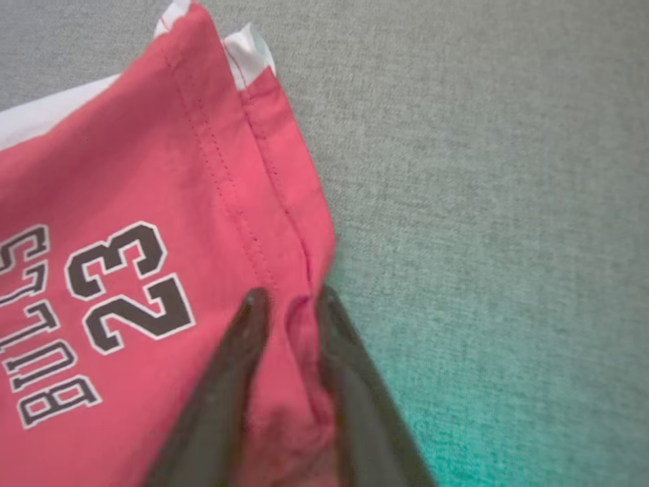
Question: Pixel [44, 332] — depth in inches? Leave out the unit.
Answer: 3.4

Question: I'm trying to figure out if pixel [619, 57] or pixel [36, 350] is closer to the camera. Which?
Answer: pixel [36, 350]

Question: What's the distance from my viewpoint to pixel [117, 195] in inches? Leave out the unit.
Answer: 3.9

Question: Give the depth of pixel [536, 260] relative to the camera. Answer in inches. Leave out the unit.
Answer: 4.1

